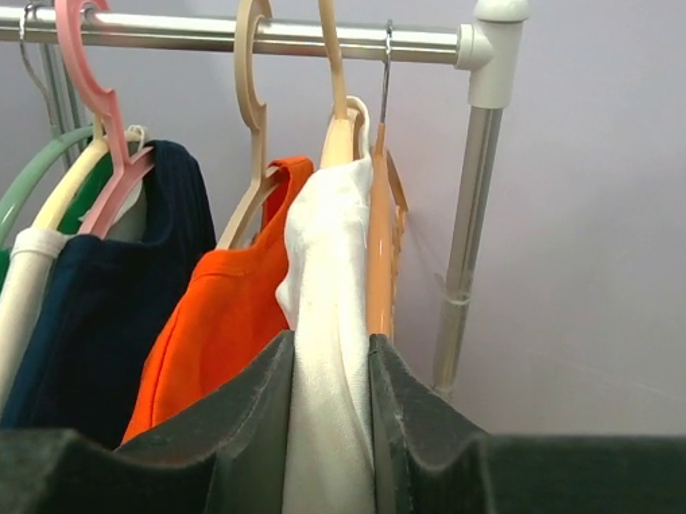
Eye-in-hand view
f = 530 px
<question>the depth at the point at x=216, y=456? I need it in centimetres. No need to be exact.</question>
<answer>Looks like 6 centimetres.</answer>
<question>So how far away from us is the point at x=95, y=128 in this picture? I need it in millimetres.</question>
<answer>Depth: 343 millimetres.</answer>
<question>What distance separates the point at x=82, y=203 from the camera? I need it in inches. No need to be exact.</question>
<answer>13 inches from the camera.</answer>
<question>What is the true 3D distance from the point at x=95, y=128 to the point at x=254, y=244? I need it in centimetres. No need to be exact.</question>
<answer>I'd say 15 centimetres.</answer>
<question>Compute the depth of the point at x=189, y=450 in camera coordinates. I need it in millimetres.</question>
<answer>70 millimetres.</answer>
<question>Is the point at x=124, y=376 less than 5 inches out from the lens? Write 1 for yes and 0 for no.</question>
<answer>0</answer>
